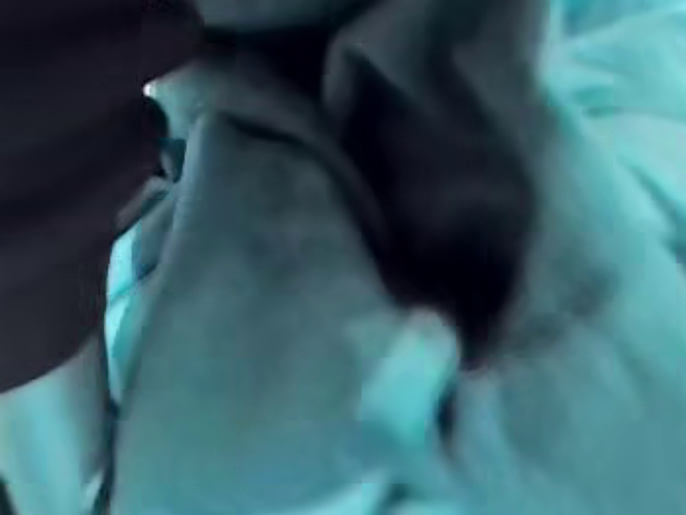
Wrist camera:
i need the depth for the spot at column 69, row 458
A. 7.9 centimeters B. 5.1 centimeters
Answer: A. 7.9 centimeters
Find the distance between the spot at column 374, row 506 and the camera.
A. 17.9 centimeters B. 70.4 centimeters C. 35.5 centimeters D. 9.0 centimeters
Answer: D. 9.0 centimeters
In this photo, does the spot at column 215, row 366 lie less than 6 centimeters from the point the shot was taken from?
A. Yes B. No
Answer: B. No
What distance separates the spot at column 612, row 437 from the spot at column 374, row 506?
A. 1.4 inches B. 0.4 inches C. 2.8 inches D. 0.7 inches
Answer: A. 1.4 inches
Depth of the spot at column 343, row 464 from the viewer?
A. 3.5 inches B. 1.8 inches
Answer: A. 3.5 inches
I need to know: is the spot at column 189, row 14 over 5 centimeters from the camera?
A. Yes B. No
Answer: A. Yes
